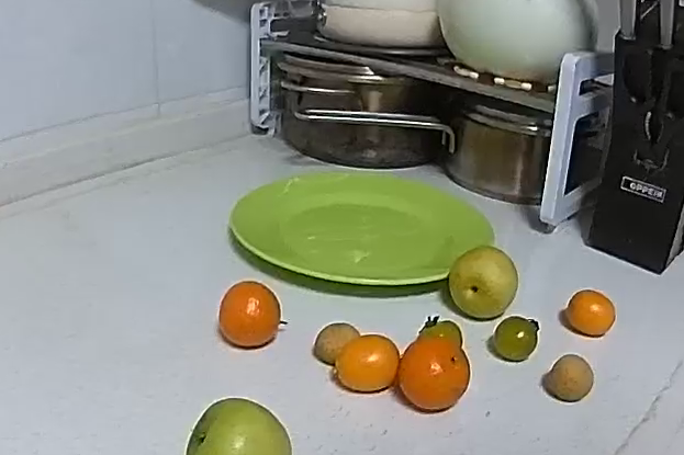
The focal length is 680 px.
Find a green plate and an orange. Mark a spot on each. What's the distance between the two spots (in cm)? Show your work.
Green plate: at (333, 231), depth ≈ 58.1 cm
Orange: at (250, 314), depth ≈ 42.1 cm
Gap in the image plane ≈ 10.2 cm
Depth gap = 58.1 - 42.1 = 16.0 cm
Straight-line distance = sqrt(gap in the image plane^2 + depth gap^2) = sqrt(10.2^2 + 16.0^2) = 19.0 cm
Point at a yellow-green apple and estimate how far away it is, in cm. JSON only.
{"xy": [483, 281], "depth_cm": 44.3}
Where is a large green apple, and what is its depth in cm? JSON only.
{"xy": [239, 451], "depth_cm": 30.4}
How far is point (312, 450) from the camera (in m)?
0.356
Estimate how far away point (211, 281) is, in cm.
51.7
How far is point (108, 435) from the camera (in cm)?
36.7
